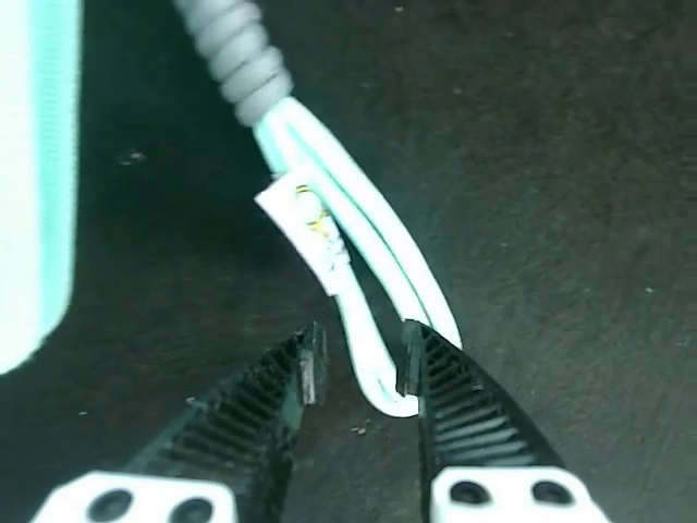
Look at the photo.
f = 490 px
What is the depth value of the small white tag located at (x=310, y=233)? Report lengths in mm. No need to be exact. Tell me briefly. It's 131 mm away.
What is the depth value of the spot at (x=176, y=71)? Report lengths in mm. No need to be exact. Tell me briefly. It's 131 mm away.
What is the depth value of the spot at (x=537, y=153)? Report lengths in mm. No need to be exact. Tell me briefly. It's 143 mm away.
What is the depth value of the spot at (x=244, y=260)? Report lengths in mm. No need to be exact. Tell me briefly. It's 148 mm away.
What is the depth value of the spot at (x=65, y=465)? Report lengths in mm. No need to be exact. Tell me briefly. It's 166 mm away.
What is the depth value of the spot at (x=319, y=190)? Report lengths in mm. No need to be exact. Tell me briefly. It's 137 mm away.
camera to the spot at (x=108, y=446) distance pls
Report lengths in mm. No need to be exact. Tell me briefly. Somewhere near 165 mm.
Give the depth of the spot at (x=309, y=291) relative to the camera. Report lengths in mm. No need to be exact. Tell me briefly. I'd estimate 153 mm.
